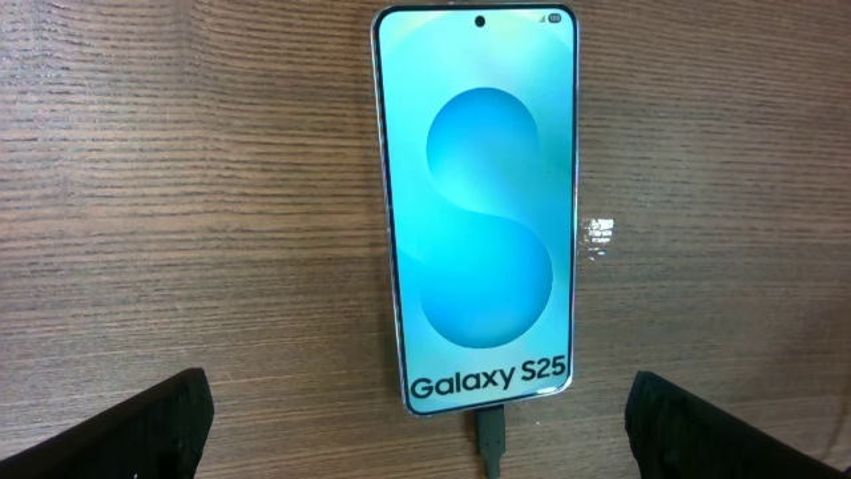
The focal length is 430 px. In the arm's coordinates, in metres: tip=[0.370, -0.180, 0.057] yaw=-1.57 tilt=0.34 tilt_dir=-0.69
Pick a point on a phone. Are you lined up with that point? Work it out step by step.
Phone: at (480, 200)
Spot straight below the gripper: (383, 295)
Gap right in the picture: about 0.033 m
Gap up in the picture: about 0.036 m
Picture right, in the arm's axes = (cos(yaw), sin(yaw)) = (cos(-1.57), sin(-1.57)) = (0.001, -1.000)
Picture up, in the arm's axes = (-sin(yaw), cos(yaw)) = (1.000, 0.001)
Move = gap right * picture right + gap up * picture up = 0.033 * (0.001, -1.000) + 0.036 * (1.000, 0.001) = (0.036, -0.033) m
New position = tip + move = (0.370, -0.180) + (0.036, -0.033) = (0.406, -0.213) m
Distance to move = sqrt(0.036^2 + (-0.033)^2) = 0.049 m
Lined up (within 0.02 m)? 0.049 >= 0.02, so no
